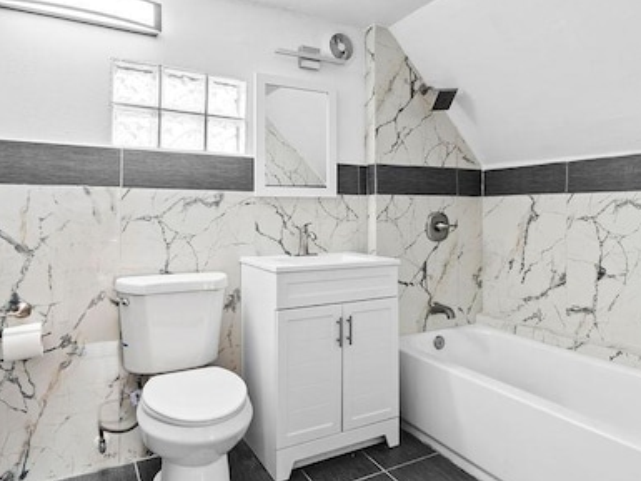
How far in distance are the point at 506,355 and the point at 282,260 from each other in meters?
1.44

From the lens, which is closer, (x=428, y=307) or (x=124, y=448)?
(x=124, y=448)

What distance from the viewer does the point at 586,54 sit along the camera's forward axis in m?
1.95

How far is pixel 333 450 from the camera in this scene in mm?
2210

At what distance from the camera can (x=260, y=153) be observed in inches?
95.9

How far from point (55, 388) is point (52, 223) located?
713 mm

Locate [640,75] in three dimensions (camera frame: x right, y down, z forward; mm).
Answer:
(1378, -711, 1839)

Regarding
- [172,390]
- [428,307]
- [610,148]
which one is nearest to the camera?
[172,390]

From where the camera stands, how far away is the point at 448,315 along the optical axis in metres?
2.88

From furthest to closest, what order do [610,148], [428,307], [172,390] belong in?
[428,307] → [610,148] → [172,390]

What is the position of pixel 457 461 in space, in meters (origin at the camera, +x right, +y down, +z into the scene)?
(0.64, 1.02, 2.14)

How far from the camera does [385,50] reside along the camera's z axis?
106 inches

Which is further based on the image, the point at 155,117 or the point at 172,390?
the point at 155,117

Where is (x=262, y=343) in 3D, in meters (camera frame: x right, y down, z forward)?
(-0.26, 0.47, 2.19)

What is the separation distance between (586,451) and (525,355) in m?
1.05

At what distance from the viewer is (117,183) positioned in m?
2.16

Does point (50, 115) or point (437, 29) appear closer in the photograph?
point (50, 115)

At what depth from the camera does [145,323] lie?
6.71 ft

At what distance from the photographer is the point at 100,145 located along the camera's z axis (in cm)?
213

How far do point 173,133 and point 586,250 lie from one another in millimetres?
2210

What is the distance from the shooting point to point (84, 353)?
2.16 meters

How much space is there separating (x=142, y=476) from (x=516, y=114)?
2596 millimetres

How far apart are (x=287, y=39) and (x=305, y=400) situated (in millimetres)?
1876
